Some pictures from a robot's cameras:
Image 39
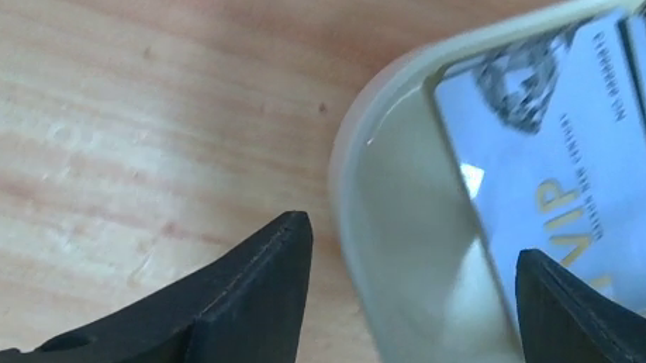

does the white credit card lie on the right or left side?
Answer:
right
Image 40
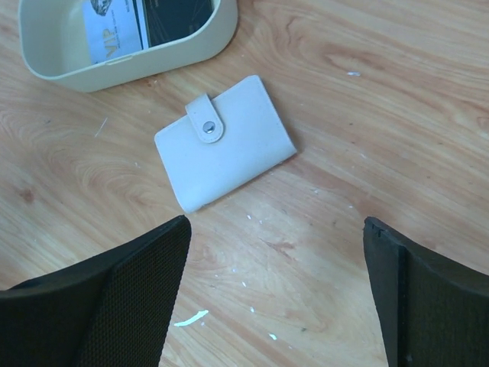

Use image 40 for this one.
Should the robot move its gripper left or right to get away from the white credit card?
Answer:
right
